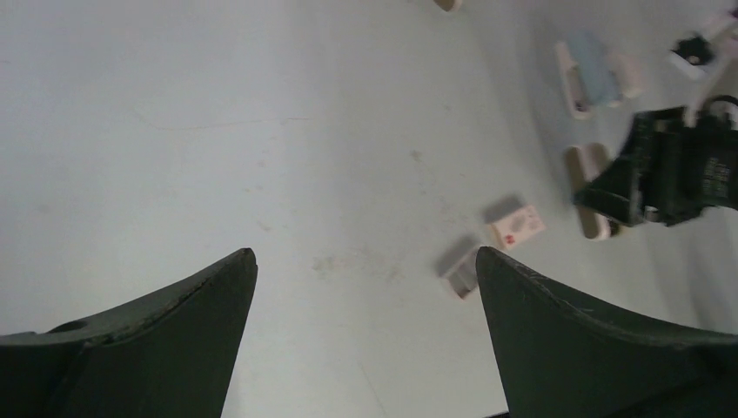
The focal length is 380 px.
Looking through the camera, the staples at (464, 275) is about 15.0 inches away.
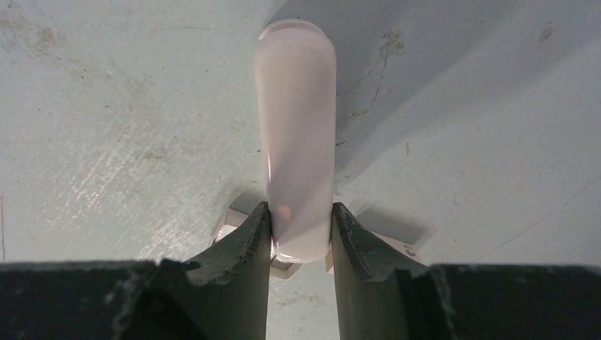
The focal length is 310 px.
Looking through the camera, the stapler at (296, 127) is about 4.2 inches away.
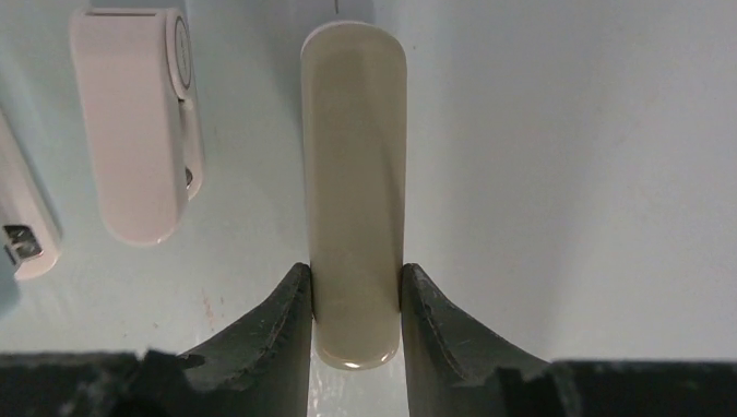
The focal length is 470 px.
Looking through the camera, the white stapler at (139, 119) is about 5.0 inches away.
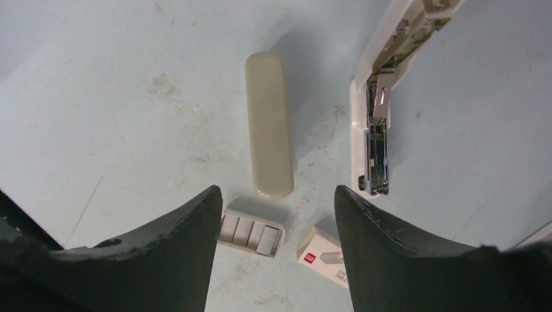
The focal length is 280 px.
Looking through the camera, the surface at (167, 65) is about 8.9 inches away.
